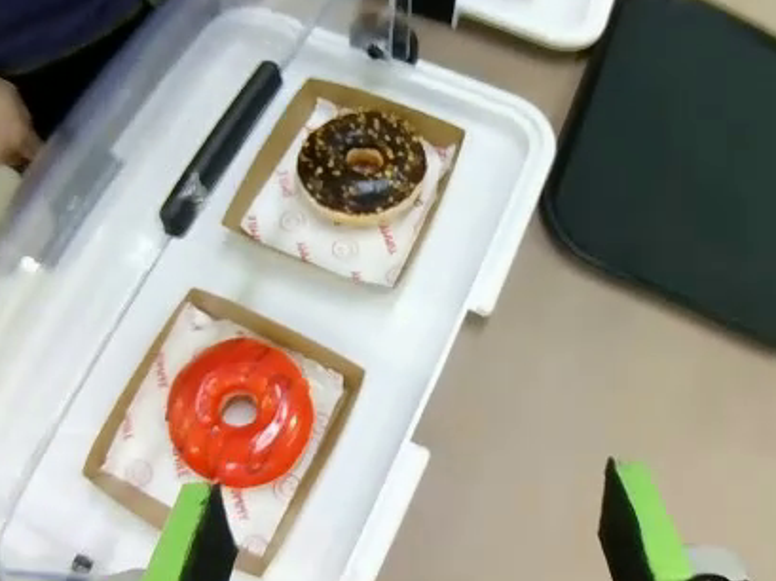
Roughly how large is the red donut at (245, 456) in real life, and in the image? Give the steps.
Physical span ≈ 8.9 cm
Endpoints: (180, 455), (302, 374)
Span in the image = sqrt((302 - 180)^2 + (455 - 374)^2) = 146 px
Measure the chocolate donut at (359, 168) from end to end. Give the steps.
Physical span ≈ 9.0 cm
Endpoints: (311, 202), (414, 133)
Span in the image = sqrt((414 - 311)^2 + (202 - 133)^2) = 124 px
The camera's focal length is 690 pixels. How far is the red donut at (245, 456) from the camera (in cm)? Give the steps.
Distance from the camera = focal length * physical span / span in the image = 690 * 8.9 / 146 = 42.1 cm
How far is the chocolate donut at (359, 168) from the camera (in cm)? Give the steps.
Distance from the camera = focal length * physical span / span in the image = 690 * 9.0 / 124 = 50.1 cm
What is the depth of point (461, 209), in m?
0.498
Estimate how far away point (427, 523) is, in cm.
41.7
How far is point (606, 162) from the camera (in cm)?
52.6
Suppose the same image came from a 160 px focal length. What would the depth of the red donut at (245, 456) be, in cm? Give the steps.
Distance from the camera = focal length * physical span / span in the image = 160 * 8.9 / 146 = 9.8 cm
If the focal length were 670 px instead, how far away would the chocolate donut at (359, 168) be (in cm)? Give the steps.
Distance from the camera = focal length * physical span / span in the image = 670 * 9.0 / 124 = 48.6 cm
